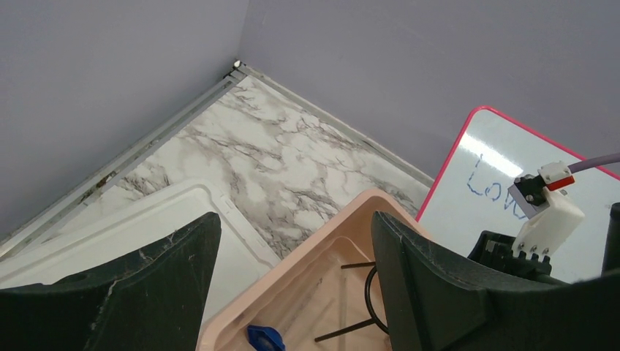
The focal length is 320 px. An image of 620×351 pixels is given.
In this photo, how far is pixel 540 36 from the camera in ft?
1.614

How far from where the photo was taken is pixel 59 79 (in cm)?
32.7

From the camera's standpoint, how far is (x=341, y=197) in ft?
1.907

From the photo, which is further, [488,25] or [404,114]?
[404,114]

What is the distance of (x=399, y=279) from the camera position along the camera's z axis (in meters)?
0.106

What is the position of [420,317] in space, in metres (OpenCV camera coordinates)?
(0.030, 0.038, 0.087)

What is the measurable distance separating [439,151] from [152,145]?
559 millimetres

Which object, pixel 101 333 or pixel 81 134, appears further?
pixel 81 134

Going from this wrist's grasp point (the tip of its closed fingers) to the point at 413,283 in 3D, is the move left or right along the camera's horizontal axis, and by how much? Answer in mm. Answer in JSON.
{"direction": "right", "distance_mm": 37}

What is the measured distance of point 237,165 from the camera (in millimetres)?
530

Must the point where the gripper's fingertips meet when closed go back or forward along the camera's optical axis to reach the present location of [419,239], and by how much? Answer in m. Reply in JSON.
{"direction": "back", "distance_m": 0.043}

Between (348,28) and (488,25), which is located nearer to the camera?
(488,25)

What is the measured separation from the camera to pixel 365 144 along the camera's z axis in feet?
2.304

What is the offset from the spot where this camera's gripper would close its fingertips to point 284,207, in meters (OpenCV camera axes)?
(-0.039, 0.027, 0.371)

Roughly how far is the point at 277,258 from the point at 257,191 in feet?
0.396

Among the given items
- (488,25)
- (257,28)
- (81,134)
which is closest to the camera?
(81,134)

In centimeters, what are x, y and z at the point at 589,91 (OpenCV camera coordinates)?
(45.4, -14.4, 51.4)

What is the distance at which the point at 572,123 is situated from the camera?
1.811 feet

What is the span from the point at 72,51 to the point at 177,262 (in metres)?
0.343

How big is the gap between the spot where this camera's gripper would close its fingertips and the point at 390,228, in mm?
47

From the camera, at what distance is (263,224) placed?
19.09 inches

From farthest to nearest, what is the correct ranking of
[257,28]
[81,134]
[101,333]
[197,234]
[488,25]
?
[257,28] → [488,25] → [81,134] → [197,234] → [101,333]

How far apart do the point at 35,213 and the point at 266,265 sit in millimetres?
298

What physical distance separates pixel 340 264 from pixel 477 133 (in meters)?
0.297

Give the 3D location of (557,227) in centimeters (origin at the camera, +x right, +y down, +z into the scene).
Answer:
(20.5, 4.0, 26.2)

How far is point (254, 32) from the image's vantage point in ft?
2.164

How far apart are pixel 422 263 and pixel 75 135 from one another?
0.452m
